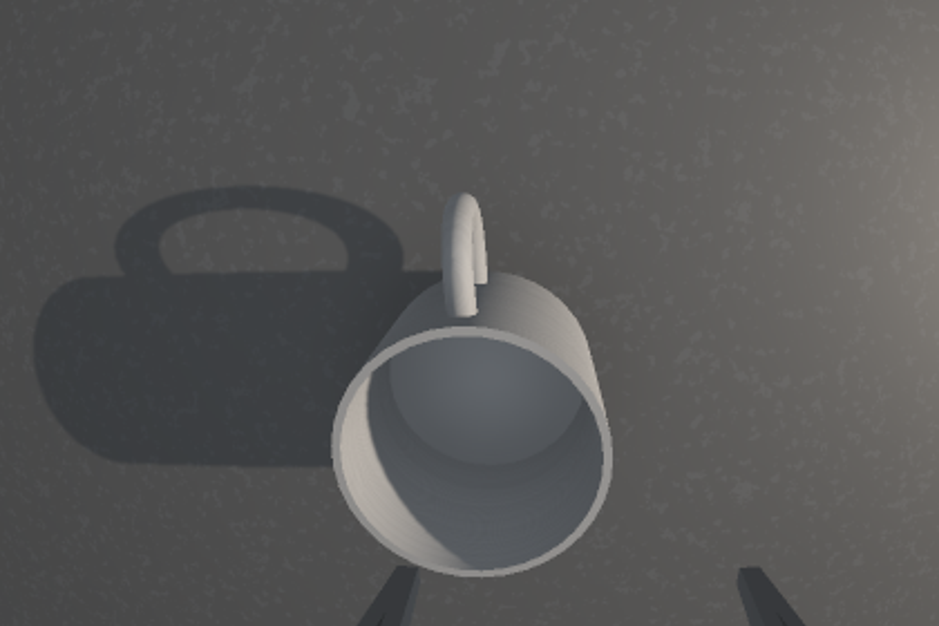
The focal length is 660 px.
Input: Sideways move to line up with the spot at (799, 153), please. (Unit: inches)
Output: For the spot at (799, 153): 3.9 inches right.
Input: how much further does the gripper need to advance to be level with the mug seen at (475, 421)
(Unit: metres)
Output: 0.160 metres more.
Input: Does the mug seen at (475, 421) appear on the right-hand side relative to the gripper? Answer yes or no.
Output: No.
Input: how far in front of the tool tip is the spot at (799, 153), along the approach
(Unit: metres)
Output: That'd be 0.168 metres.
